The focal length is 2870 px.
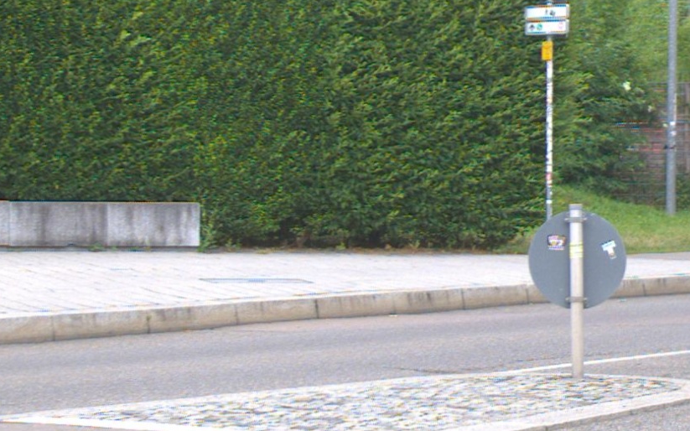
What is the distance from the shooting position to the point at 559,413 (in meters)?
15.5

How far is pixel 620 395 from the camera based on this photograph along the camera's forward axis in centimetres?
1652

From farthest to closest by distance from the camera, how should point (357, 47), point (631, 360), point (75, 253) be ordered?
1. point (357, 47)
2. point (75, 253)
3. point (631, 360)

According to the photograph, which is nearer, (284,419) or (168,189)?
(284,419)

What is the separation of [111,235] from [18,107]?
1.63 meters

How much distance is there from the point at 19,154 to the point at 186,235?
1.93m

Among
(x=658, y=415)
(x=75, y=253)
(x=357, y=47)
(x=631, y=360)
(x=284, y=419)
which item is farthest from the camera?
(x=357, y=47)

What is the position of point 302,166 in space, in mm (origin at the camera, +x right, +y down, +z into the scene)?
(-463, -521, 30888)

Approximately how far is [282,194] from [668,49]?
23162mm

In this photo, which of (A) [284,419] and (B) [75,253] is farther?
(B) [75,253]

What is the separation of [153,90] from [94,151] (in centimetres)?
88

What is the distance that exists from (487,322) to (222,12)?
8149 millimetres

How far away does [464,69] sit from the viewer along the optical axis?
3145cm

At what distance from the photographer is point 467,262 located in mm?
29063

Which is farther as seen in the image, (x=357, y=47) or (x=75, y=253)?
(x=357, y=47)

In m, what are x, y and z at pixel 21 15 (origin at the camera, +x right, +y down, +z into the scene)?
(-3.34, -2.05, 29.63)

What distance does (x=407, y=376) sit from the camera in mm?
18015

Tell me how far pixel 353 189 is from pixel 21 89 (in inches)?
151

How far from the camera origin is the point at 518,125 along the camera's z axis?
1252 inches

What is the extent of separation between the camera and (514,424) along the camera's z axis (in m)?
15.0

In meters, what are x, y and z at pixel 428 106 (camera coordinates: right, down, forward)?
(0.90, -1.18, 31.32)

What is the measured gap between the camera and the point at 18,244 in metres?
29.5

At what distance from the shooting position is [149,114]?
30.1 metres
